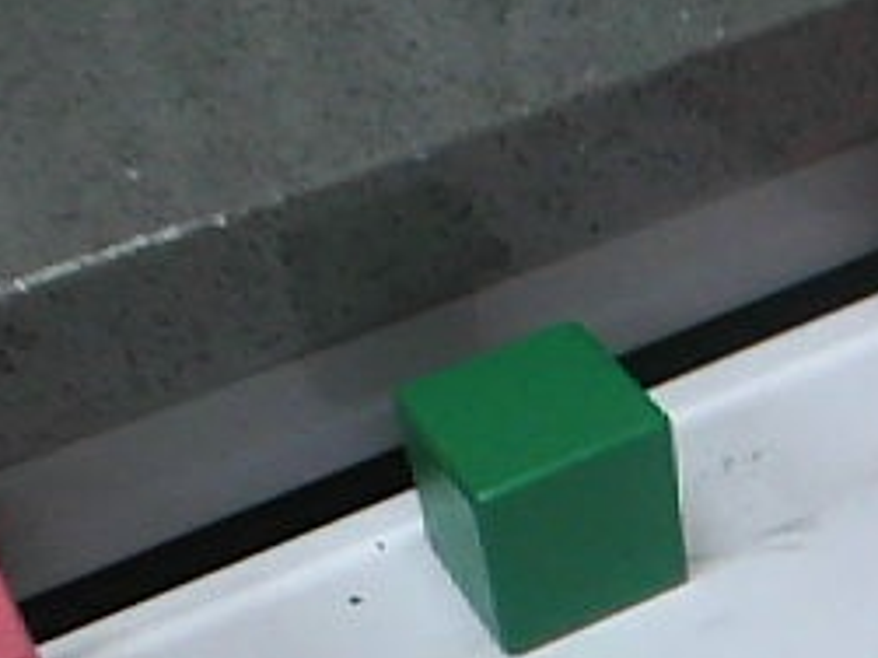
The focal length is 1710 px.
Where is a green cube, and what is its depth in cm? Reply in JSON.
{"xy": [540, 449], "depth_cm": 37.3}
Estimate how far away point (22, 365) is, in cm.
37.5
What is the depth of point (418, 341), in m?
0.416
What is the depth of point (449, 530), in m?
0.396
